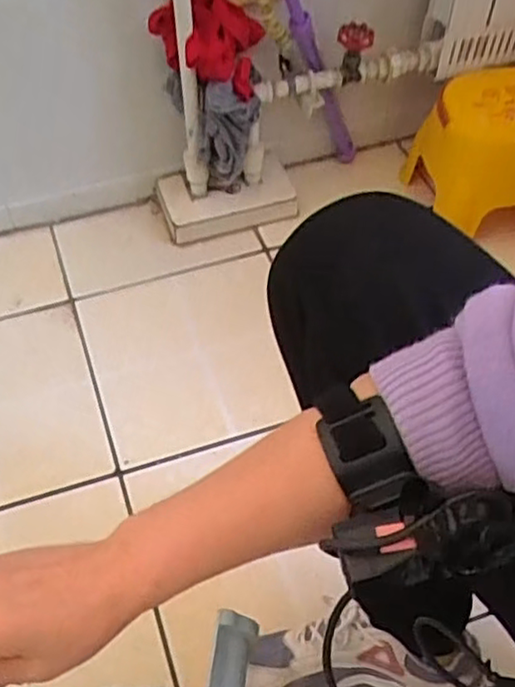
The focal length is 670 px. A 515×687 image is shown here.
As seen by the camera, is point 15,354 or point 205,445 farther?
point 15,354

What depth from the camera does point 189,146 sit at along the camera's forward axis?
103.3cm

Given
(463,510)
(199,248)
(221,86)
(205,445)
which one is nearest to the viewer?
(463,510)

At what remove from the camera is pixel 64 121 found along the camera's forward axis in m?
1.002

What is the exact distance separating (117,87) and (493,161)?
0.548 metres

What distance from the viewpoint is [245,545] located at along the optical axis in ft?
1.074

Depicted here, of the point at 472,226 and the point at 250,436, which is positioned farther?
the point at 472,226

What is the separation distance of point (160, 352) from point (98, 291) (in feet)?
0.527

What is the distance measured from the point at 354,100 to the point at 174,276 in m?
0.387

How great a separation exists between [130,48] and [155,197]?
249mm

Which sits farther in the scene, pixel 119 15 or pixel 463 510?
pixel 119 15

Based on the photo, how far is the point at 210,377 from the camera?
93.0 cm

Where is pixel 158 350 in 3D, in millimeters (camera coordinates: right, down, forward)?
(-141, 13, 954)

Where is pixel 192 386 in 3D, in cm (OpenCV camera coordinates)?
(-9.0, 6.2, 92.1)

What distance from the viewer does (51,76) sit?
3.106 feet

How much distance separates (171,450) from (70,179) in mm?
487

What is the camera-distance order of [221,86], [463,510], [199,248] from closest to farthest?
[463,510] → [221,86] → [199,248]

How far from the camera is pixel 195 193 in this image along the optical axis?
3.613 ft

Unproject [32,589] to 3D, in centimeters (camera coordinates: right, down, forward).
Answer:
(-11.4, 12.4, 32.1)

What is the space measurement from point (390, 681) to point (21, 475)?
0.520m

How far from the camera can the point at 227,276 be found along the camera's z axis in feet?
3.546

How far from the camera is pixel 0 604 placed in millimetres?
314

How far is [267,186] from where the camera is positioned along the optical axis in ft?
3.685
